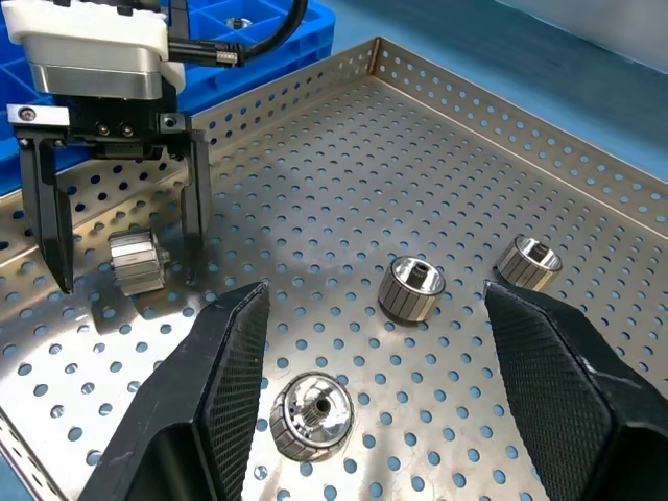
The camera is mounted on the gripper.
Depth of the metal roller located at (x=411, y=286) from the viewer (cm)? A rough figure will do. 23 cm
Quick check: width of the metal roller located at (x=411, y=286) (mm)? 34 mm
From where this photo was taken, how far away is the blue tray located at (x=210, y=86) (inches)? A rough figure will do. 12 in
